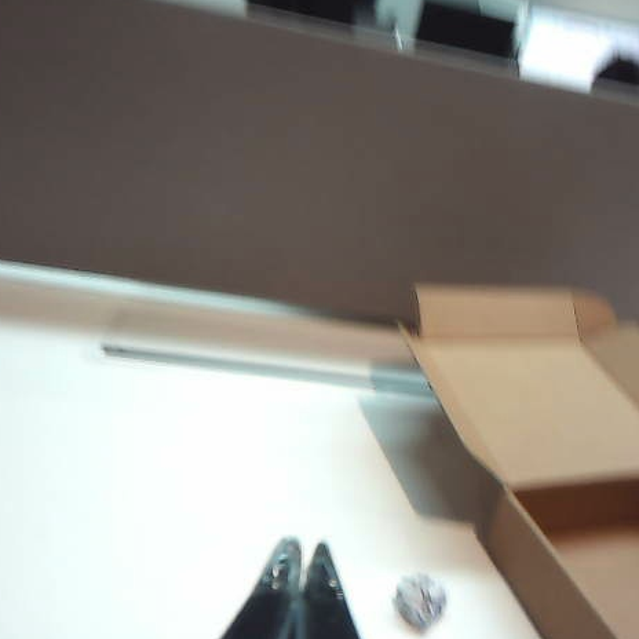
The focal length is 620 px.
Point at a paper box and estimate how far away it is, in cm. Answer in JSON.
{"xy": [612, 541], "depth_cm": 53.2}
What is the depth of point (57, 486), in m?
0.473
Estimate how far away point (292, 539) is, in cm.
47.1
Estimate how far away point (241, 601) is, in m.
0.417
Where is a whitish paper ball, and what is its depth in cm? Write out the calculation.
Location: (419, 599)
Opposite edges: (402, 616), (436, 582)
Size in pixels = √((436 − 402)² + (616 − 582)²) = 48 px
True size ≈ 3.2 cm
Distance = focal length × true size ÷ size in pixels = 620 × 3.2 ÷ 48 = 41.3 cm
